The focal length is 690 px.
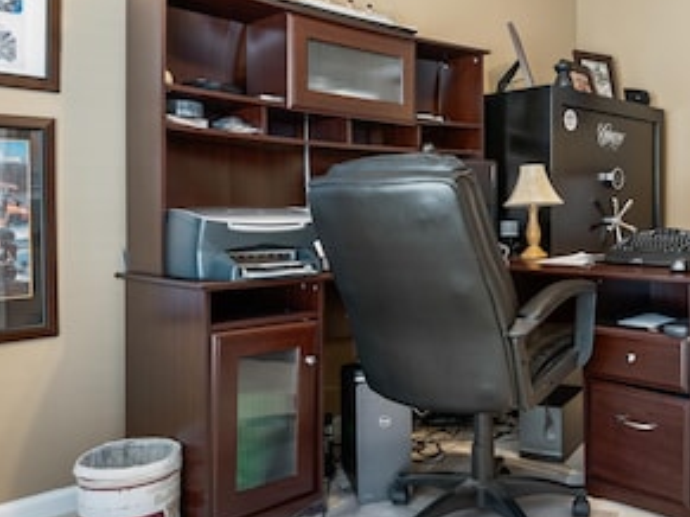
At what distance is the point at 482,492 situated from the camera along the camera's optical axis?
209 centimetres

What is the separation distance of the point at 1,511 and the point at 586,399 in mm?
1878

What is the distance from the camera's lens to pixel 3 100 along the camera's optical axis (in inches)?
92.2

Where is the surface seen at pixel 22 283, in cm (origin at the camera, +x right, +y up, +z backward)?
(-97, -7, -240)

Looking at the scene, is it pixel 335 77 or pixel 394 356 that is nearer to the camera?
pixel 394 356

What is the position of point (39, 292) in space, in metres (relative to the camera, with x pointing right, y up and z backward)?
(-0.93, -0.10, -2.42)

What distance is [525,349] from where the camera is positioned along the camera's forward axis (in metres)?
1.83

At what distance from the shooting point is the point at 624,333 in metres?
2.17

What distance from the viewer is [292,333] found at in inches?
89.5

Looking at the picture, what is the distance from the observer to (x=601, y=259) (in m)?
2.51

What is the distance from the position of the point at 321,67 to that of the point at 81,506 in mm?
1548

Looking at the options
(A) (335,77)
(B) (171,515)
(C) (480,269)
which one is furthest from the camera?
(A) (335,77)

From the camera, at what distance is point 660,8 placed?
144 inches

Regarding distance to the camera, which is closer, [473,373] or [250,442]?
[473,373]

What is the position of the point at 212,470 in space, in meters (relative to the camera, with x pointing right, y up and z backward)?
(-0.36, -0.60, -2.12)

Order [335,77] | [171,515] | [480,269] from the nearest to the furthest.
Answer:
[480,269], [171,515], [335,77]

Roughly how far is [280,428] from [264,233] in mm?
620

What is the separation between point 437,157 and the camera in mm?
1697

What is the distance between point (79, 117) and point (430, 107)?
149 centimetres

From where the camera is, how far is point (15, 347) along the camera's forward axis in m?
2.41

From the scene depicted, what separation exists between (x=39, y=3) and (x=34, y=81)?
0.82 ft

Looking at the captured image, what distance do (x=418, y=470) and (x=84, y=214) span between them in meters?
1.49

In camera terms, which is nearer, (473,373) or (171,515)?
(473,373)
